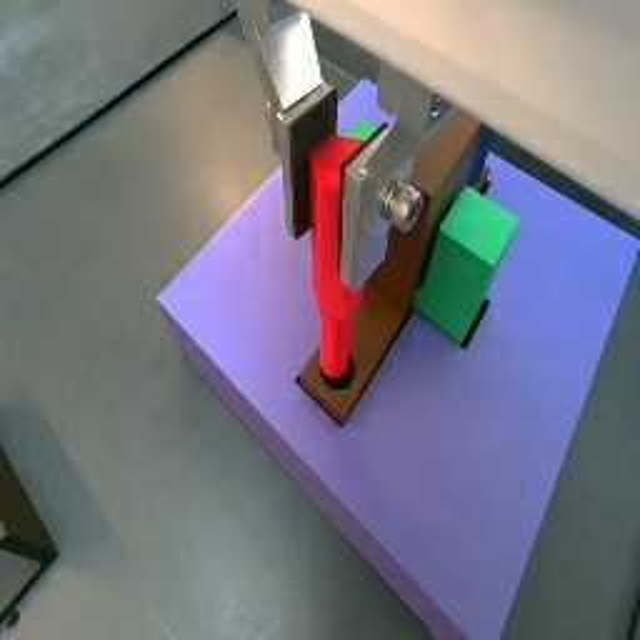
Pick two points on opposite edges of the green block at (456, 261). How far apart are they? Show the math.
True span ≈ 3.0 cm
Opposite edges: (435, 252), (492, 277)
Apparent span = √((492 - 435)² + (277 - 252)²) = 62 px
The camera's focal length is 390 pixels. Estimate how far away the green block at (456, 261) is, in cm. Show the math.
Depth = focal length · true span / apparent span = 390 · 3.0 / 62 = 18.9 cm
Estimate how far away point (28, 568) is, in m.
0.227
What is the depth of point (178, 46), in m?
0.449
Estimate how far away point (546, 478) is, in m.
0.198
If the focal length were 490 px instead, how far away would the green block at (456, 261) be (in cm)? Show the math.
Depth = focal length · true span / apparent span = 490 · 3.0 / 62 = 23.7 cm
